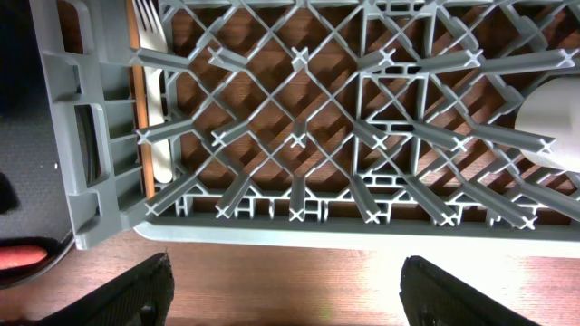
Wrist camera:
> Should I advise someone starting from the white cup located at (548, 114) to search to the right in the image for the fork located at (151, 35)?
no
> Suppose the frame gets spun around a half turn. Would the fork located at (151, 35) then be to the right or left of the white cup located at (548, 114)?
right
